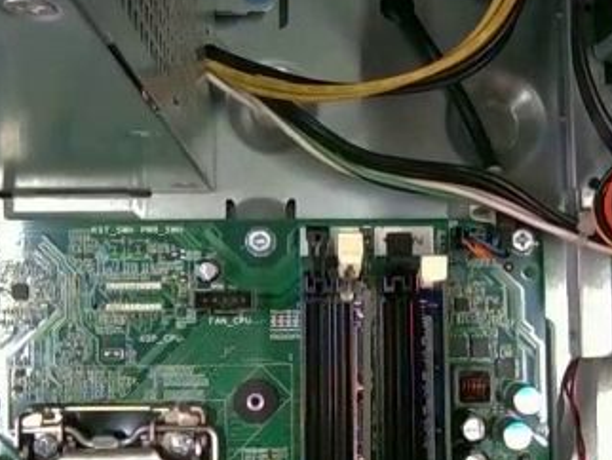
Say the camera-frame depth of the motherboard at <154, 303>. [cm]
20.5 centimeters.
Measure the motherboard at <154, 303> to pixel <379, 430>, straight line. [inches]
2.7 inches.
